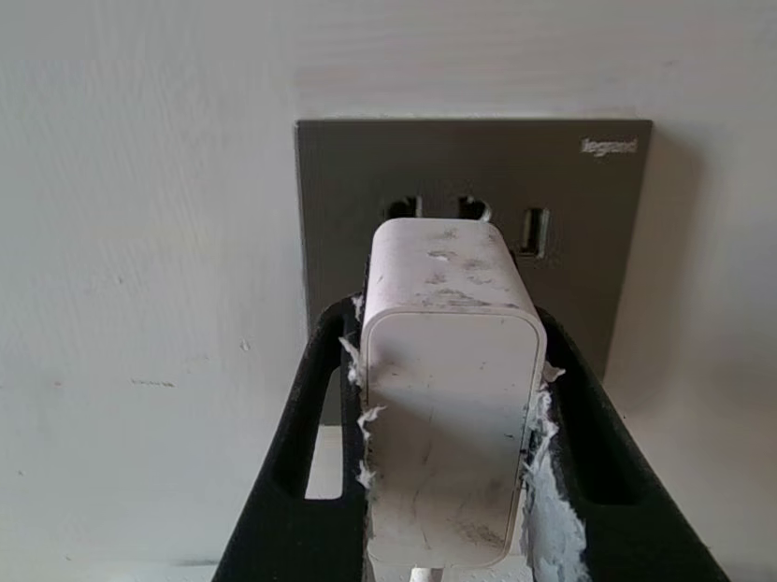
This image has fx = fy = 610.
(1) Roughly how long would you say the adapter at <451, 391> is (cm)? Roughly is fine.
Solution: 7 centimetres
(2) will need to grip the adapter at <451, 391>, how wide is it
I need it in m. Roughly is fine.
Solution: 0.03 metres
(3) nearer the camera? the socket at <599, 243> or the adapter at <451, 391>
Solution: the adapter
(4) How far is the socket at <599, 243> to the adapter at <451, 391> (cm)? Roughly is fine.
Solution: 8 centimetres
